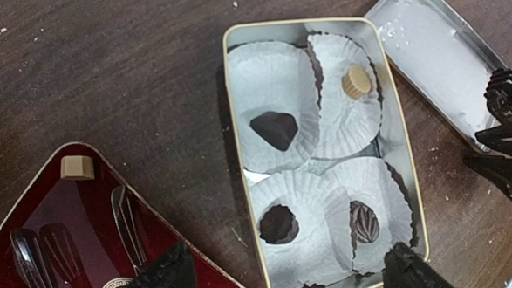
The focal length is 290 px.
<question>Is the chocolate @ (276, 127) sitting left or right of the red lacquer tray @ (78, 204) in the photo? Format: JSON</question>
<answer>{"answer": "right"}</answer>
<question>Would the fingertips undershoot the level of the chocolate @ (276, 127) were the gripper moved 200 millimetres forward along its axis? Format: JSON</question>
<answer>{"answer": false}</answer>
<question>Compared to the red lacquer tray @ (78, 204), is the chocolate @ (276, 127) down or up on screen? Format: JSON</question>
<answer>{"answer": "up"}</answer>
